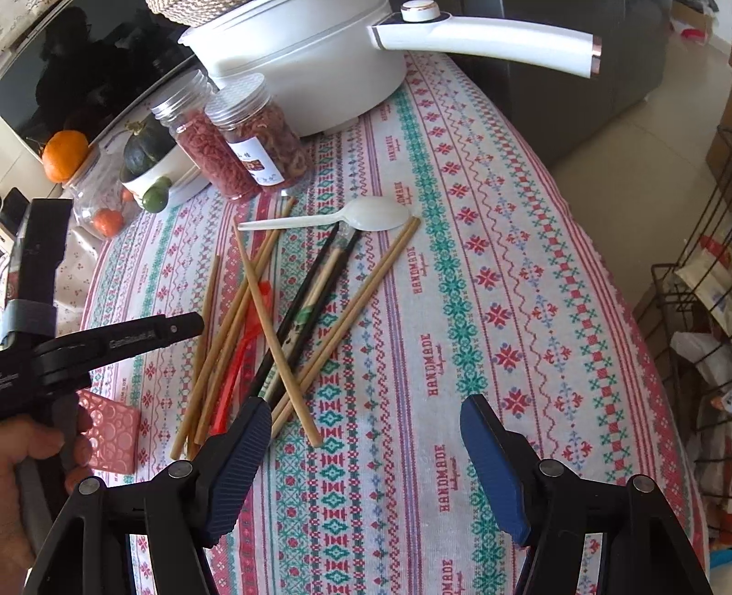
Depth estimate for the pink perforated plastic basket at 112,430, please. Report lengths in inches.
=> approximately 8.9 inches
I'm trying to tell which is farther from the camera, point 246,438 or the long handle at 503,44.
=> the long handle at 503,44
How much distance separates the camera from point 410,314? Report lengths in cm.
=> approximately 22.8 centimeters
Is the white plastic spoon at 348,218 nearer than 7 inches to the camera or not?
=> no
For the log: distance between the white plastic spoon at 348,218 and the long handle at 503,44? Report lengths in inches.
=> approximately 8.1 inches
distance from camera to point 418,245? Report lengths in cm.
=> approximately 25.0 centimeters
